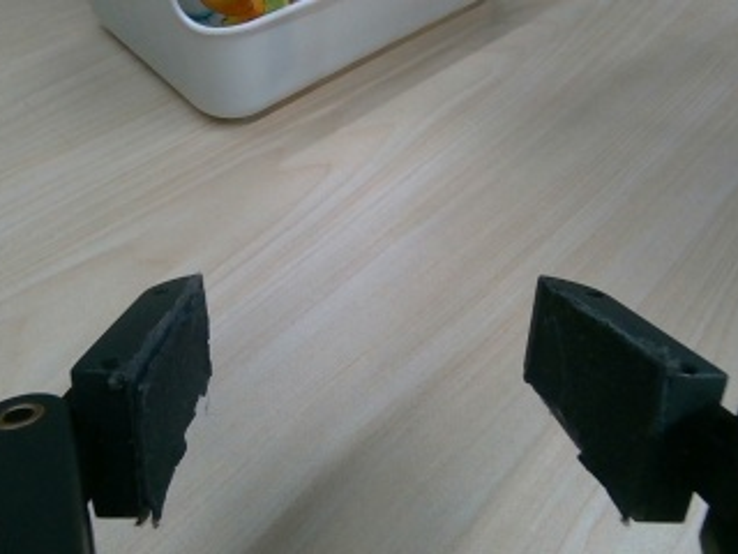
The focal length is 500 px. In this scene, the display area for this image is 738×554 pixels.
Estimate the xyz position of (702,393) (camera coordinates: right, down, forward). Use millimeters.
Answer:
(45, 16, 71)

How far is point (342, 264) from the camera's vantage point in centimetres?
19.2

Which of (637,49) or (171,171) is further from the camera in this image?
(637,49)

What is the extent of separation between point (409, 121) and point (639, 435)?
0.637ft

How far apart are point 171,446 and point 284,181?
0.500ft

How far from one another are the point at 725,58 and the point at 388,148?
8.32 inches

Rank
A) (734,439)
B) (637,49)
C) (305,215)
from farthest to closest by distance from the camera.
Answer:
(637,49) → (305,215) → (734,439)

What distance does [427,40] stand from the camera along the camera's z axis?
28.0 cm

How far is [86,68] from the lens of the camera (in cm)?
24.0

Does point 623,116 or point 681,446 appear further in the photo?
point 623,116

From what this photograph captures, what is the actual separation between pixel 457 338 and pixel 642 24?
0.825ft

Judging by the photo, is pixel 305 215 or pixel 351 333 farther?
pixel 305 215

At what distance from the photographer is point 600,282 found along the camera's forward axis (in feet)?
0.660

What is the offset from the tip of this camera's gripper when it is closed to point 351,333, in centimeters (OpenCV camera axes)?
(-0.6, 1.2, 6.3)

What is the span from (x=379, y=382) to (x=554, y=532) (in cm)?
6.6

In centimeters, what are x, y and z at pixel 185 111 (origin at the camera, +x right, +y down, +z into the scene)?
(-8.7, -7.8, 23.0)

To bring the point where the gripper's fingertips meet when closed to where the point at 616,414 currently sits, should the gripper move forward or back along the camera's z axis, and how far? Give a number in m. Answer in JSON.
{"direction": "back", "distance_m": 0.034}

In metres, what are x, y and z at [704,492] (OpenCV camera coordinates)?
(0.045, 0.029, 0.072)

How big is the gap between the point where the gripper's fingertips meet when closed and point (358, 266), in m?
0.080

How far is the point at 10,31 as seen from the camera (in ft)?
0.822

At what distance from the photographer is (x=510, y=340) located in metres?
0.183

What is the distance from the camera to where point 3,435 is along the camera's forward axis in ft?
0.190

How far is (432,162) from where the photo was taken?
22.8 cm

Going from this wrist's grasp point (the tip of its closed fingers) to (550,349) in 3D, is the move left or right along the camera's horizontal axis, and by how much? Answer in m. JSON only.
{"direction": "right", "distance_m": 0.034}

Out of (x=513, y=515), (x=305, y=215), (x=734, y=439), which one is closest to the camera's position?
(x=734, y=439)

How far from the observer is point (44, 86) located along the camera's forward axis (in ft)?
0.753

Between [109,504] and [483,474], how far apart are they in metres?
0.118
